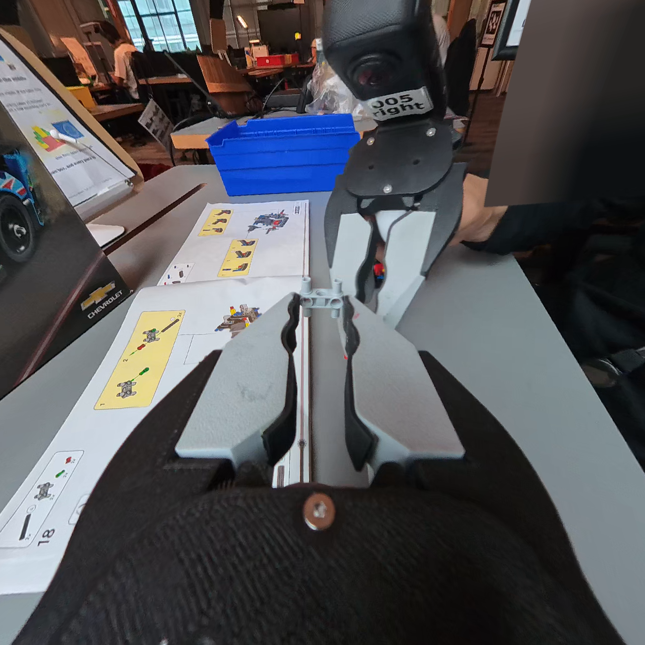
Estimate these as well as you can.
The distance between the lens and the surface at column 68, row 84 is 296.1 centimetres.
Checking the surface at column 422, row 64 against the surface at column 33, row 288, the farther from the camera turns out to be the surface at column 33, row 288.
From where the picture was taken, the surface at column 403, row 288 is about 16.9 centimetres away.
